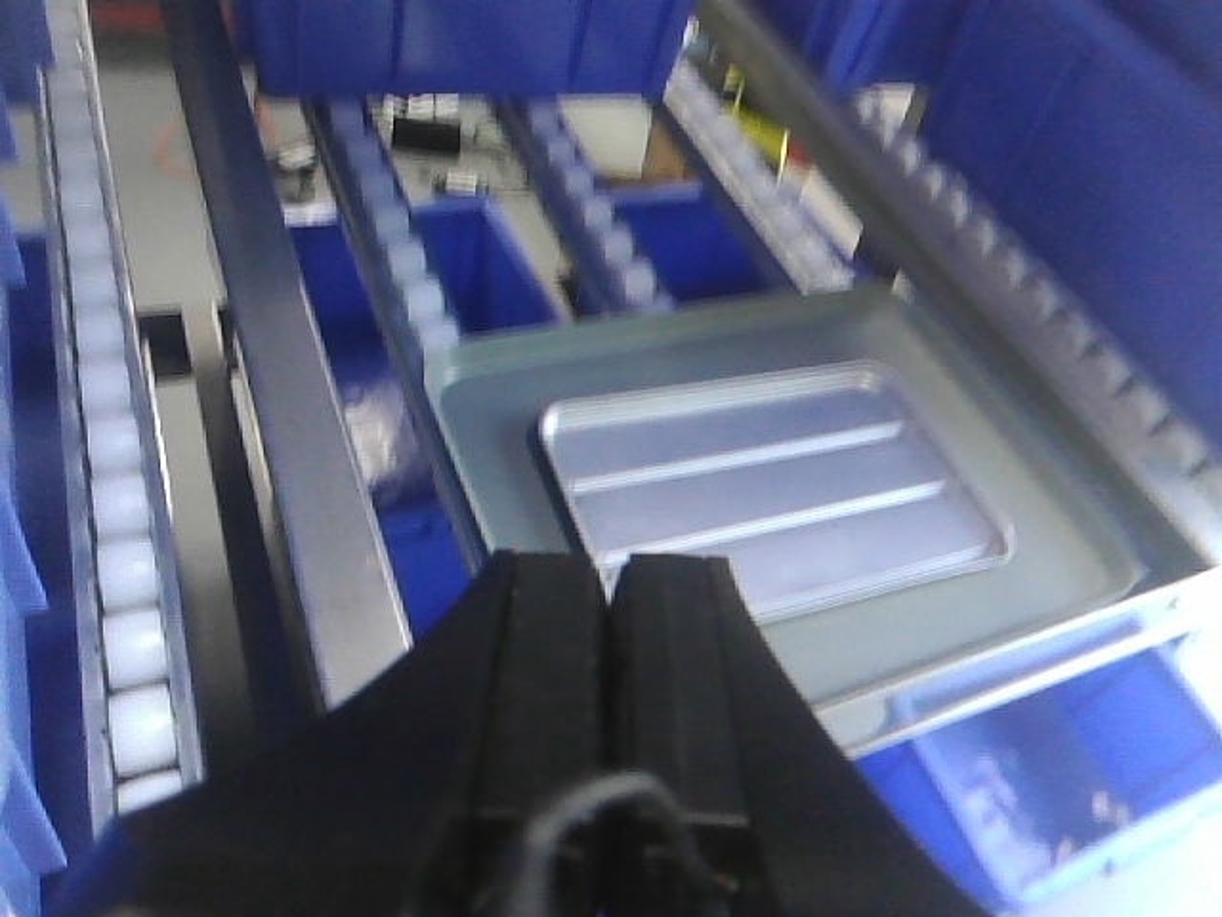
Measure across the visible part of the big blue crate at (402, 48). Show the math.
True size ≈ 31.9 cm
Opposite edges: (247, 48), (676, 48)
Size in pixels = 676 − 247 = 429 px
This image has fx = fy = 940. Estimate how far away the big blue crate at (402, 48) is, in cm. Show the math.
Distance from the camera = focal length × true size ÷ size in pixels = 940 × 31.9 ÷ 429 = 69.9 cm
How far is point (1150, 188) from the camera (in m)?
0.610
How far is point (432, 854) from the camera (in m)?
0.061
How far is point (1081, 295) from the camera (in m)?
0.670
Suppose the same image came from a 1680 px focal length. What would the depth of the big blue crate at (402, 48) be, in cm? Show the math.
Distance from the camera = focal length × true size ÷ size in pixels = 1680 × 31.9 ÷ 429 = 124.9 cm
